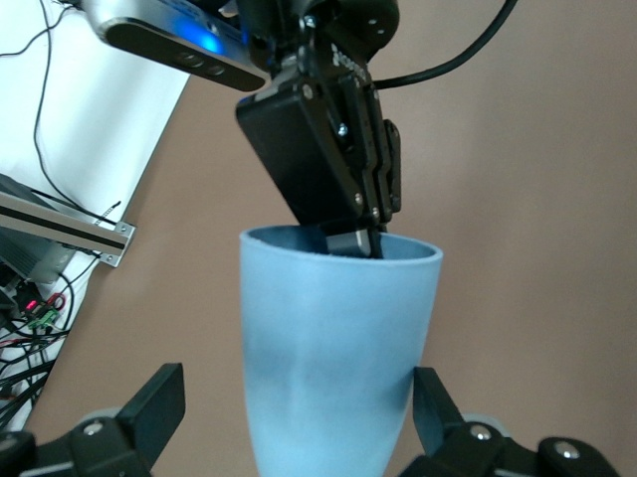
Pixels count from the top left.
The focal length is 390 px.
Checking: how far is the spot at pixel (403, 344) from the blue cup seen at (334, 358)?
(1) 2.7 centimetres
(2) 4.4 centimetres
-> 1
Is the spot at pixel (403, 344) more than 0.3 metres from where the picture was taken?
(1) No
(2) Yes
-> 1
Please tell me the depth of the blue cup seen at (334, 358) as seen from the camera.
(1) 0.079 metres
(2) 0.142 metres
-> 2
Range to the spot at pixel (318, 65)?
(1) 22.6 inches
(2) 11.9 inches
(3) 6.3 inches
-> 3
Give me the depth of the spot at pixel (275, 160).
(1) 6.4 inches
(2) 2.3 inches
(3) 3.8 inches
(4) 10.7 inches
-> 1
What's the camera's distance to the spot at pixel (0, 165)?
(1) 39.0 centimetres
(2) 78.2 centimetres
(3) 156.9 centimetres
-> 2
